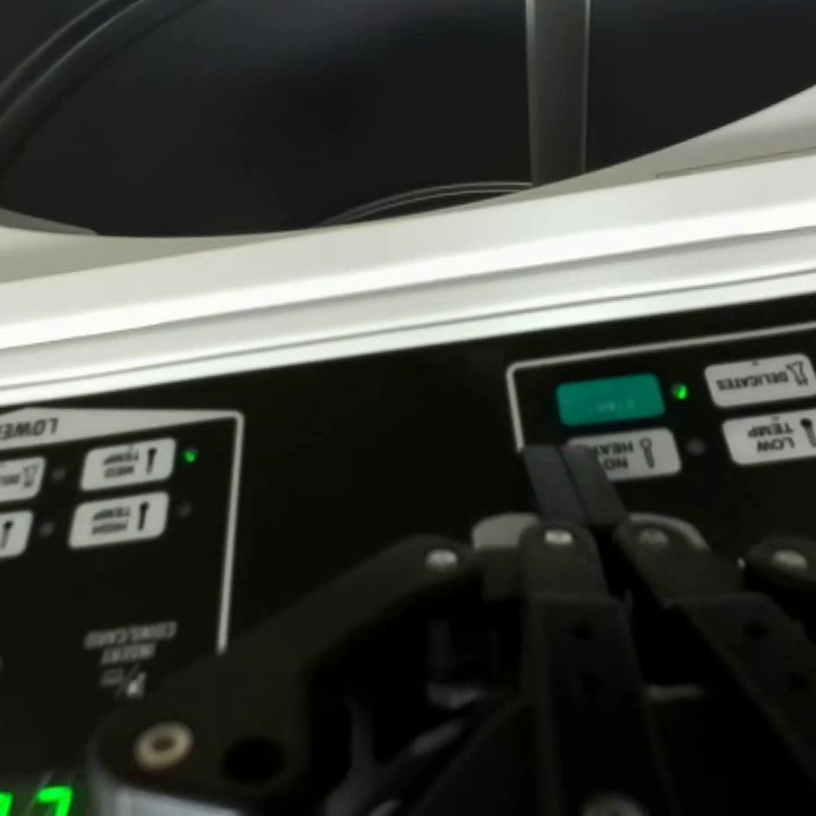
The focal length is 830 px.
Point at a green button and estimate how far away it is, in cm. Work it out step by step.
Position in the image: (609, 398)
Opposite edges: (558, 407), (662, 394)
Span in pixels = sqrt((662 - 558)^2 + (407 - 394)^2) = 105 px
Physical span: about 2.4 cm
Distance = focal length * physical span / span in pixels = 830 * 2.4 / 105 = 19.0 cm
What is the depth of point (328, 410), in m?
0.210
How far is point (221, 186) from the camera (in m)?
0.850
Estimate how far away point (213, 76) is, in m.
0.769
